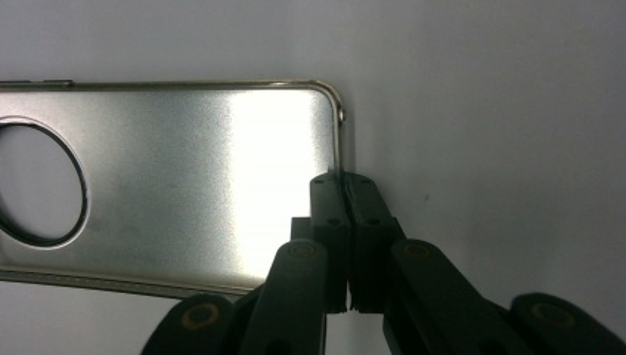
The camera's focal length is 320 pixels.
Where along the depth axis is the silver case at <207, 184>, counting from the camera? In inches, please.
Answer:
The silver case at <207, 184> sits about 4.1 in away.
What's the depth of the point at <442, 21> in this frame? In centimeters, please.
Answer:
Looks like 9.4 cm.
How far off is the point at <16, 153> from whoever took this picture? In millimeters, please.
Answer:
125 mm.
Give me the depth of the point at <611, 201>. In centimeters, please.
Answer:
9.4 cm.
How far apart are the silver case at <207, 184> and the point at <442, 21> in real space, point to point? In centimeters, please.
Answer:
8.7 cm or so.
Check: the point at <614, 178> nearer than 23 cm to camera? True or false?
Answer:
true
